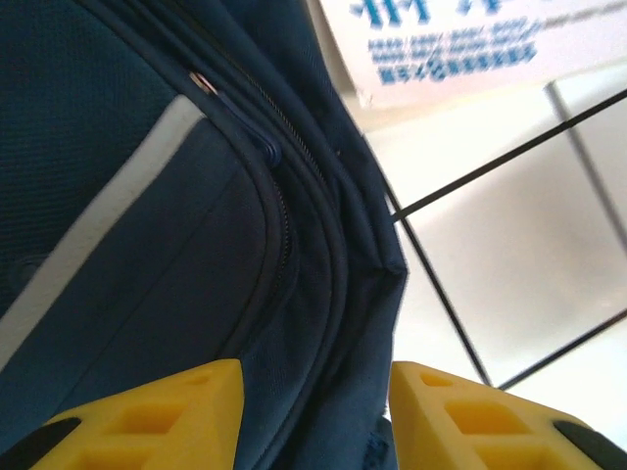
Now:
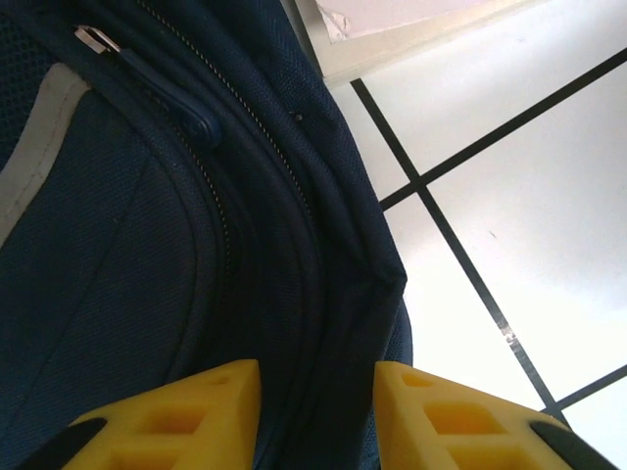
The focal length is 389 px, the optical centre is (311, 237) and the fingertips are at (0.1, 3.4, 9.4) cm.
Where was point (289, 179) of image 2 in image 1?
[328, 194]
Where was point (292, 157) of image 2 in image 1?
[331, 178]
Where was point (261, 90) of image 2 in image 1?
[314, 131]
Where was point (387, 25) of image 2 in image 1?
[395, 102]
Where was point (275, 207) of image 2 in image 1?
[319, 214]
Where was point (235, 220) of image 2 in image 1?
[289, 220]
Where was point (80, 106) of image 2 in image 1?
[195, 127]
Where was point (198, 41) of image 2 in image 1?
[271, 93]
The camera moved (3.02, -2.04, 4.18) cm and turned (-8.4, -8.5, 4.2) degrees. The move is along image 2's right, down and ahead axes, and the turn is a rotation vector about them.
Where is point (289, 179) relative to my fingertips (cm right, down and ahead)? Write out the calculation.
Match in image 1: (328, 194)
Lens distortion: small
Without the rotation = (328, 194) rotated by (8.4, 8.5, -4.2) degrees = (382, 130)
Disparity in x = 382 − 289 = 93 px
Pixels from centre = 382 − 311 = 71 px
Depth = (focal length × move right − pixels from centre × move ahead) ÷ disparity = (389 × 3.02 − 71 × 4.18) ÷ 93 = (1174.78 − 296.78) ÷ 93 = 878 ÷ 93 = 9.4 cm
Right of the camera = (x − centre x) × depth ÷ focal length = (289 − 311) × 9.4 ÷ 389 = -0.5 cm
Down from the camera = (y − centre y) × depth ÷ focal length = (179 − 237) × 9.4 ÷ 389 = -1.4 cm
Offset = (right, down, depth) − fingertips = (-0.5, -1.4, 9.4) − (0.1, 3.4, 9.4) = (-0.6, -4.8, 0.0) cm
Between the fingers? no
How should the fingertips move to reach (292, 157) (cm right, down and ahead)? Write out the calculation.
Match in image 1: (331, 178)
Lens distortion: small
Without the rotation = (331, 178) rotated by (8.4, 8.5, -4.2) degrees = (385, 113)
Disparity in x = 385 − 292 = 93 px
Pixels from centre = 385 − 311 = 74 px
Depth = (focal length × move right − pixels from centre × move ahead) ÷ disparity = (389 × 3.02 − 74 × 4.18) ÷ 93 = (1174.78 − 309.32) ÷ 93 = 865.46 ÷ 93 = 9.3 cm
Right of the camera = (x − centre x) × depth ÷ focal length = (292 − 311) × 9.3 ÷ 389 = -0.5 cm
Down from the camera = (y − centre y) × depth ÷ focal length = (157 − 237) × 9.3 ÷ 389 = -1.9 cm
Offset = (right, down, depth) − fingertips = (-0.5, -1.9, 9.3) − (0.1, 3.4, 9.4) = (-0.6, -5.3, -0.1) cm
Between the fingers? no
